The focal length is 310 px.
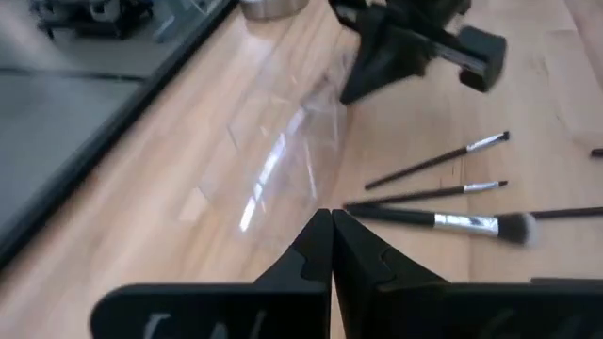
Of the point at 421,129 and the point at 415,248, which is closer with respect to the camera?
the point at 415,248

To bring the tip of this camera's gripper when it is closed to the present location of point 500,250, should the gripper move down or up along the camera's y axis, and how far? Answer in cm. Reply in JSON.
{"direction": "down", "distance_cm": 3.9}

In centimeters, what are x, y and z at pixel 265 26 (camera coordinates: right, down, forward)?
(-6.4, -24.0, 50.1)

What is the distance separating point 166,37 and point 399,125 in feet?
8.783

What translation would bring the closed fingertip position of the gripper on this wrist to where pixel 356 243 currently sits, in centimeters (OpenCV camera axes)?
(0.3, -0.1, -3.2)

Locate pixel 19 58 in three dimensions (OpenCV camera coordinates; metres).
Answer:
(-2.425, -0.968, 2.577)

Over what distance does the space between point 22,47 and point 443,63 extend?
371.2cm

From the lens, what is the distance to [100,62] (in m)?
2.361

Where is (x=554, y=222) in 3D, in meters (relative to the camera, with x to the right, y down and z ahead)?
(0.193, 0.039, 0.232)

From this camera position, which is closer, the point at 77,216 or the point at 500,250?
the point at 500,250

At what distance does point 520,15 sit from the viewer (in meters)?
0.419

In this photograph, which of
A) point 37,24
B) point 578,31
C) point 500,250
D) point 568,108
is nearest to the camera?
point 500,250

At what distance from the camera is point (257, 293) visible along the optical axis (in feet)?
0.115

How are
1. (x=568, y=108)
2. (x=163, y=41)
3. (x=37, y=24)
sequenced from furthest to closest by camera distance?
(x=37, y=24), (x=163, y=41), (x=568, y=108)

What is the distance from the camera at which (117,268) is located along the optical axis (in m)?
0.260

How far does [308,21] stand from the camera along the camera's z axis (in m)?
0.492

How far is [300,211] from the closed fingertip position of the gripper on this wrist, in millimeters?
162

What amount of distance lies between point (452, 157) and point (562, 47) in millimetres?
233

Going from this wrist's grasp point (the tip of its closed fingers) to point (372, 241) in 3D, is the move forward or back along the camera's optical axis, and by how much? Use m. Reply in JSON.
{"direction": "back", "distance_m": 0.032}

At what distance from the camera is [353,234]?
8.2 cm

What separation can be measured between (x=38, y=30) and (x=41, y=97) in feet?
4.295

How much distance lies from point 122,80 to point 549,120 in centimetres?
247.0

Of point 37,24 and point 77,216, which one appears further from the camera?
point 37,24

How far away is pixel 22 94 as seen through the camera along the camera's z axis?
7.208ft

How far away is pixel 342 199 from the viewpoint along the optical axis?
10.71 inches

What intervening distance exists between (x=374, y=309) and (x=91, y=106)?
2.425 m

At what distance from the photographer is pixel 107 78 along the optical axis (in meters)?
2.188
